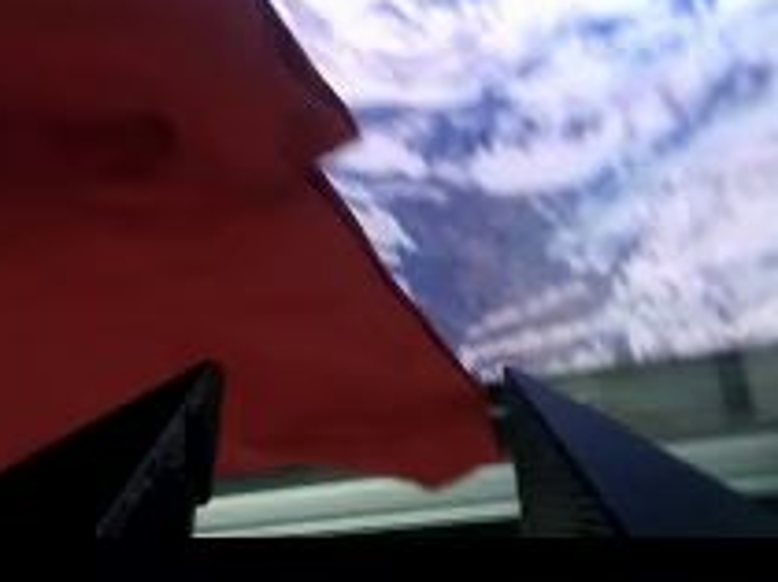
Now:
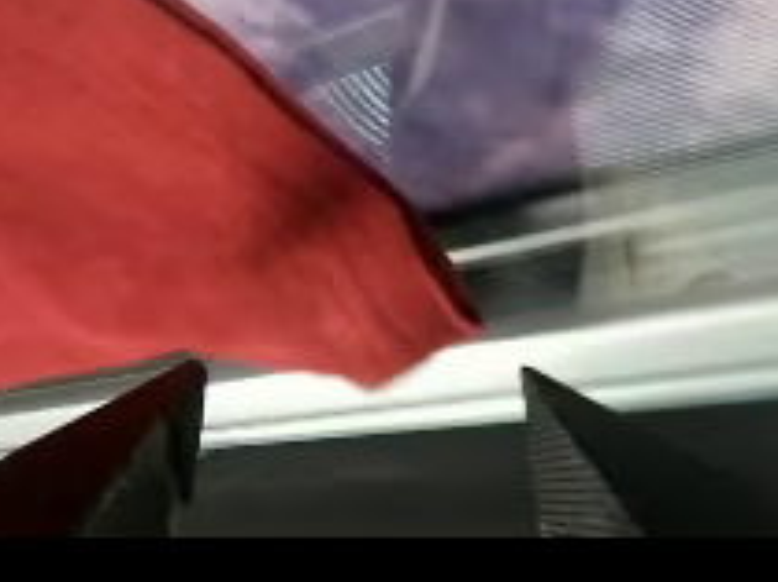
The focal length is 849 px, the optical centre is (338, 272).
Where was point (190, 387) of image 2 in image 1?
on the gripper
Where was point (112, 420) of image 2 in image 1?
on the gripper
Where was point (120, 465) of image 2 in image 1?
on the gripper
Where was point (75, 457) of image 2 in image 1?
on the gripper
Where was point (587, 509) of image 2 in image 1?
on the gripper
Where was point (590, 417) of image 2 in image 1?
on the gripper
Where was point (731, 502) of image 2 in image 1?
on the gripper
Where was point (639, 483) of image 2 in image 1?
on the gripper
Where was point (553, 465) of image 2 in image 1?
on the gripper
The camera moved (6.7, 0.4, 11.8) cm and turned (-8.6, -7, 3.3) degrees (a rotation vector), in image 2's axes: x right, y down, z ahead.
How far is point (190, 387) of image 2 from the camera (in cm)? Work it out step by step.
Match in image 1: it moves with the camera, so can't triangulate
Depth ≈ 15.2 cm
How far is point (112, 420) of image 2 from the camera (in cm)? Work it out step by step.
Match in image 1: it moves with the camera, so can't triangulate
Depth ≈ 13.0 cm
